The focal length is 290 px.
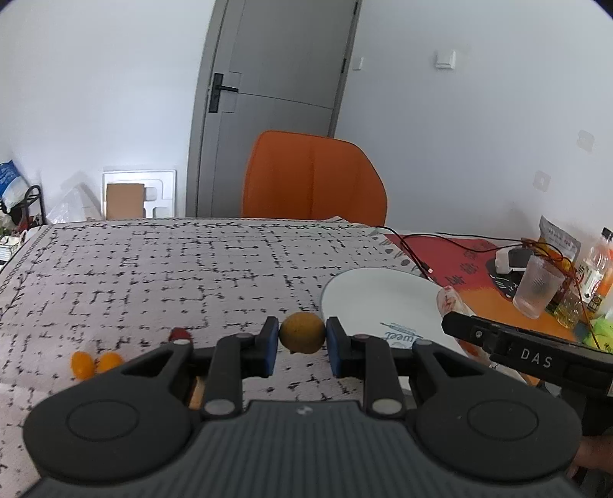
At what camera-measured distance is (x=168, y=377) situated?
0.222 ft

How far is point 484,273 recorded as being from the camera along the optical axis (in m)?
0.547

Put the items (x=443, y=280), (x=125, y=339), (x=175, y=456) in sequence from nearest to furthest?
(x=175, y=456), (x=125, y=339), (x=443, y=280)

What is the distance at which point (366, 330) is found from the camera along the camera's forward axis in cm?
30.6

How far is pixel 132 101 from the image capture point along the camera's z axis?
3.935 feet

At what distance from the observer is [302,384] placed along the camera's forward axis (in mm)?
234

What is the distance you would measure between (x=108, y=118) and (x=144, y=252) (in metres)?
1.425

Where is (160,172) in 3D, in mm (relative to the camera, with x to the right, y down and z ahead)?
(-830, -484, 1454)

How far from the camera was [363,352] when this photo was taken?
0.325 ft

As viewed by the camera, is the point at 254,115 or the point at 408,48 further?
the point at 254,115

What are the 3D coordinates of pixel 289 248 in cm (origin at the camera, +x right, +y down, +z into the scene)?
(-2.3, -1.2, 44.7)

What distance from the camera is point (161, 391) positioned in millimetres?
60

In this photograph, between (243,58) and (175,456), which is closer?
(175,456)

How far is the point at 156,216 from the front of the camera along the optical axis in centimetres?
154.3

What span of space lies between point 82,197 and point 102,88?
0.628 m

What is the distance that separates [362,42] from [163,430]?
6.243 feet

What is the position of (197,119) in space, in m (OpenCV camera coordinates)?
(-0.600, -0.769, 1.395)

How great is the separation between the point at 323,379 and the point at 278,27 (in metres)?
1.775

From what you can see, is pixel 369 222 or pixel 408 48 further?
pixel 408 48

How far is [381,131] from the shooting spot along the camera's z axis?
1.312m

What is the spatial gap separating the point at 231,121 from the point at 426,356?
1674 mm

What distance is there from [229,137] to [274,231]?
1263 millimetres

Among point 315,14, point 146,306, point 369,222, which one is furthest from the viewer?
point 315,14
